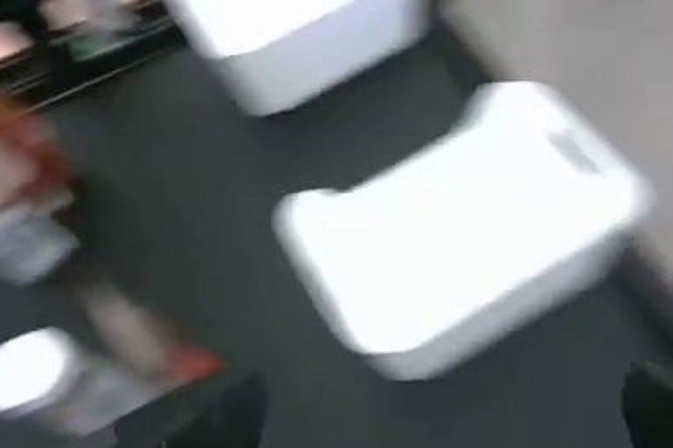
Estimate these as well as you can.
If the hand keeps moving straight where it points, how far until the fingertips are level with the white lid at (28, 369)? 18.8 cm.
gripper to the white lid at (28, 369): go left or go right? Left.
